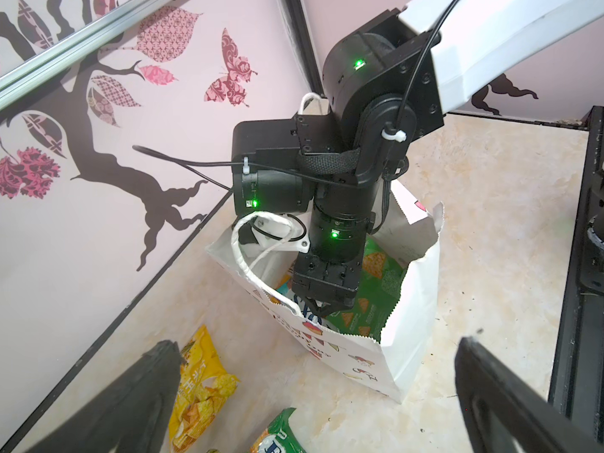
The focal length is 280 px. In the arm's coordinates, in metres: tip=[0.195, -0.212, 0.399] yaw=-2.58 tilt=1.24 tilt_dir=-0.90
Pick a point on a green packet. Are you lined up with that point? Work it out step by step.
Green packet: at (364, 320)
Where the gripper would land, going straight down: (401, 450)
Error right in the image ≈ -0.014 m
Error up in the image ≈ 0.117 m
Image right, in the arm's axes = (cos(yaw), sin(yaw)) = (cos(-2.58), sin(-2.58)) = (-0.846, -0.533)
Image up, in the arm's axes = (-sin(yaw), cos(yaw)) = (0.533, -0.846)
Move = error right × image right + error up × image up = -0.014 × (-0.846, -0.533) + 0.117 × (0.533, -0.846) = (0.074, -0.092) m
New position = tip + move = (0.195, -0.212) + (0.074, -0.092) = (0.269, -0.304) m
Length of the move = √(0.074² + (-0.092)²) = 0.118 m
Lined up (within 0.02 m)? 0.118 ≥ 0.02, so no
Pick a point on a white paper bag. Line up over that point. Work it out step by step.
White paper bag: at (381, 364)
Where the gripper would land, going straight down: (401, 450)
Error right in the image ≈ 0.006 m, ignoring height (the point only appears left of the landing spot because of the viewpoint)
Error up in the image ≈ 0.048 m
Image right, in the arm's axes = (cos(yaw), sin(yaw)) = (cos(-2.58), sin(-2.58)) = (-0.846, -0.533)
Image up, in the arm's axes = (-sin(yaw), cos(yaw)) = (0.533, -0.846)
Move = error right × image right + error up × image up = 0.006 × (-0.846, -0.533) + 0.048 × (0.533, -0.846) = (0.021, -0.044) m
New position = tip + move = (0.195, -0.212) + (0.021, -0.044) = (0.216, -0.256) m
Length of the move = √(0.021² + (-0.044)²) = 0.049 m
Lined up to begin with (within 0.02 m)? 0.049 ≥ 0.02, so no
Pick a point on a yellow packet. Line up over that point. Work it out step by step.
Yellow packet: at (208, 384)
Where the gripper would land, going straight down: (401, 450)
Error right in the image ≈ -0.274 m
Error up in the image ≈ 0.080 m
Image right, in the arm's axes = (cos(yaw), sin(yaw)) = (cos(-2.58), sin(-2.58)) = (-0.846, -0.533)
Image up, in the arm's axes = (-sin(yaw), cos(yaw)) = (0.533, -0.846)
Move = error right × image right + error up × image up = -0.274 × (-0.846, -0.533) + 0.080 × (0.533, -0.846) = (0.274, 0.078) m
New position = tip + move = (0.195, -0.212) + (0.274, 0.078) = (0.469, -0.134) m
Length of the move = √(0.274² + 0.078²) = 0.285 m
Lined up to begin with (within 0.02 m)? 0.285 ≥ 0.02, so no
